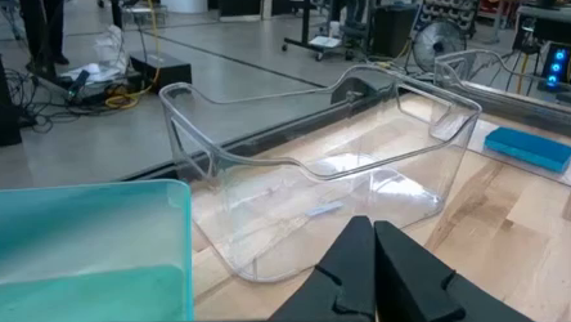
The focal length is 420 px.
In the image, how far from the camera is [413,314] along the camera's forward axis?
2.57 inches

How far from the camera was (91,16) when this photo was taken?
12.100 feet

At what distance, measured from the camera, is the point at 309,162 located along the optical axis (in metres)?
0.499

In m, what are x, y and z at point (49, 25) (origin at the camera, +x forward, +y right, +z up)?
(2.746, -1.432, 0.832)

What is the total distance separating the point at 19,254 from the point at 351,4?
3.291 m

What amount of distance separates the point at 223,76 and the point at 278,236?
2.762 meters

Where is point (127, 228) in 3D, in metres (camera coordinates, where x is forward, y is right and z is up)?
(0.322, -0.114, -0.050)

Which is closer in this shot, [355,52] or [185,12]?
[355,52]

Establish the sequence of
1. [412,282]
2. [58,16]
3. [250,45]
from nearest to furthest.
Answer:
[412,282]
[58,16]
[250,45]

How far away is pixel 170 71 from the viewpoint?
292.0cm

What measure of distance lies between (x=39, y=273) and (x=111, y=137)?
208.8 cm

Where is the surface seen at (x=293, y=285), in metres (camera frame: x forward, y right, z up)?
(0.320, 0.007, -0.095)

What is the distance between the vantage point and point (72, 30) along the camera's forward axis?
12.007ft

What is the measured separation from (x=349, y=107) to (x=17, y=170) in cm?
182.6

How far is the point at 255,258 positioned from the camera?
1.132 ft

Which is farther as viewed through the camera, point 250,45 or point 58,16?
point 250,45

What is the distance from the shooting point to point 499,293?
12.14 inches

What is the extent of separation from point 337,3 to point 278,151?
3.006 metres

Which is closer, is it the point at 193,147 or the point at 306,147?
the point at 193,147

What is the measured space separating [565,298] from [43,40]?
310.7 cm

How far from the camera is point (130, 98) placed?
2.797m

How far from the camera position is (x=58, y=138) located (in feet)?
7.335

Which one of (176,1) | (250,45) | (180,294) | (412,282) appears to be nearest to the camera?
(412,282)
